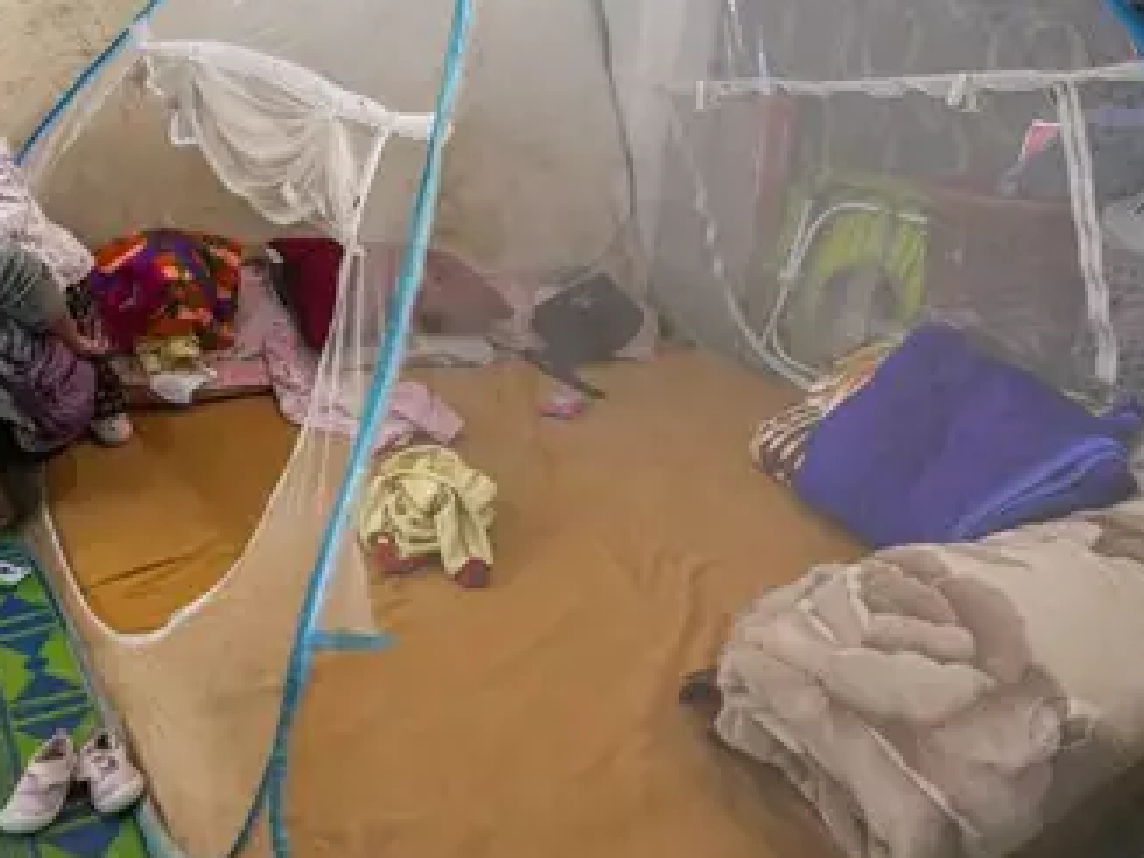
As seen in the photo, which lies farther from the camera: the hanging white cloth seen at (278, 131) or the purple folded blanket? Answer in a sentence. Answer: The hanging white cloth is the farther one.
